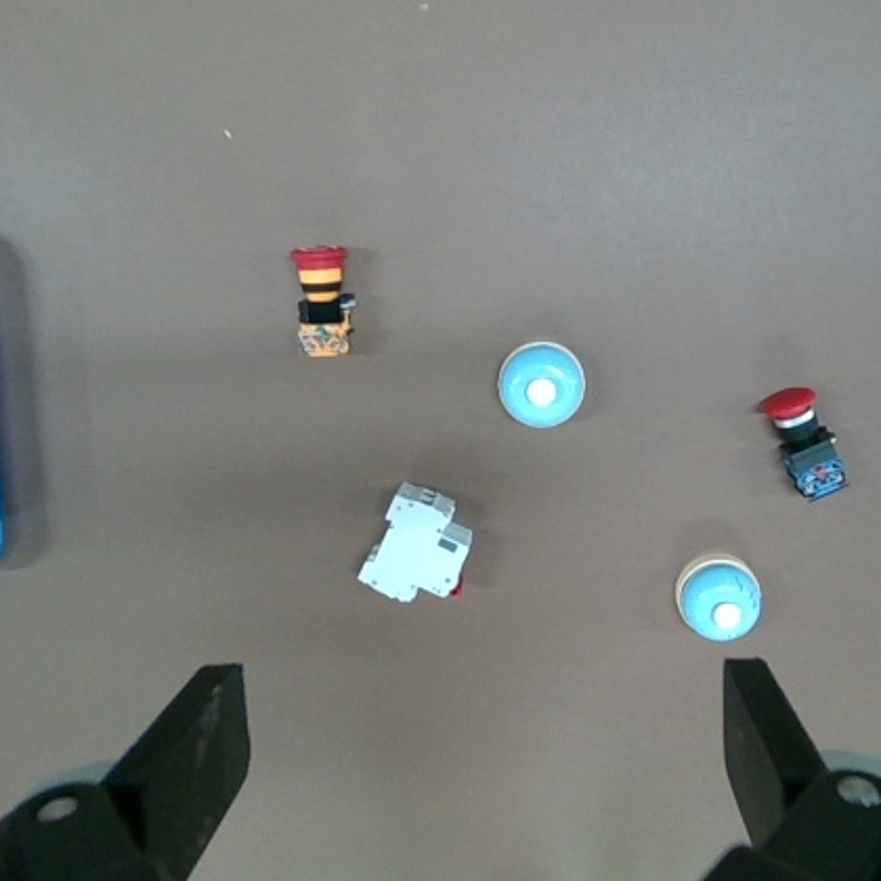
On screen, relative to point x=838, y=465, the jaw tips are lower.
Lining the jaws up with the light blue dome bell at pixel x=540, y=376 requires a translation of 1.7 centimeters right and 1.4 centimeters up.
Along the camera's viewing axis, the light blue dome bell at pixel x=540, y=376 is 57.9 centimeters out.
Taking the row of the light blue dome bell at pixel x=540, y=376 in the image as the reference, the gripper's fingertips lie below it.
